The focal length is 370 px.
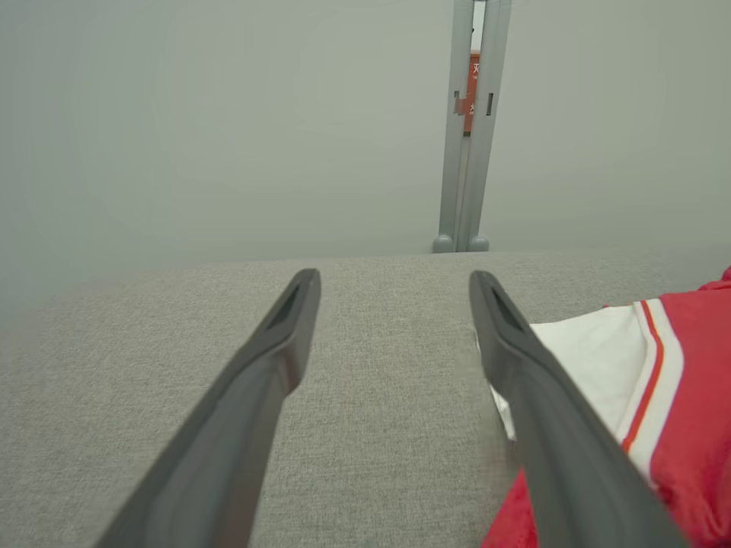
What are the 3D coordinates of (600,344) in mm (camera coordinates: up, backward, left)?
(-47, -242, -158)

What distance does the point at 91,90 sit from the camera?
0.566m

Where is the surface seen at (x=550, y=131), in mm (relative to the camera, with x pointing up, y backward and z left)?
(245, -612, -319)

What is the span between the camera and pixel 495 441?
205 mm

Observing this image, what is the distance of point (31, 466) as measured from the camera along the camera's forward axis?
21.0 cm

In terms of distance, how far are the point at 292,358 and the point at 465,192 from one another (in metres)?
0.649

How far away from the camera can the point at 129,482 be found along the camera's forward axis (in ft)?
0.651

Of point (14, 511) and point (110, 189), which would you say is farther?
point (110, 189)

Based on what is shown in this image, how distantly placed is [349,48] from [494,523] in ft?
1.975

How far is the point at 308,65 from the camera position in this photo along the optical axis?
22.12 inches

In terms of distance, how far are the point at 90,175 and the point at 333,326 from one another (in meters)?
0.593

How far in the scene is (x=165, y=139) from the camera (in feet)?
2.004

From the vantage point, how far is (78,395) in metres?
0.253

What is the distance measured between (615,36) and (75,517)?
0.805 metres

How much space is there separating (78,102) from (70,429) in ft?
1.862

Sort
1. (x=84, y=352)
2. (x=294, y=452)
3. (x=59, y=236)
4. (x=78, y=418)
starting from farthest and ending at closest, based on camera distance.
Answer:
(x=59, y=236) → (x=84, y=352) → (x=78, y=418) → (x=294, y=452)

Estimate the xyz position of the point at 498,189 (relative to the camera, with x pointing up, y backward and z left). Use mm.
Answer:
(157, -668, -245)

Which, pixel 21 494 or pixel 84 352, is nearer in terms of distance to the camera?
pixel 21 494

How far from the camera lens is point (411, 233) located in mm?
720

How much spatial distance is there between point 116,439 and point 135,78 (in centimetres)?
56.0

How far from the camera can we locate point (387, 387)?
24.1 cm

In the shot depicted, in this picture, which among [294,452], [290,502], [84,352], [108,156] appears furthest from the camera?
[108,156]
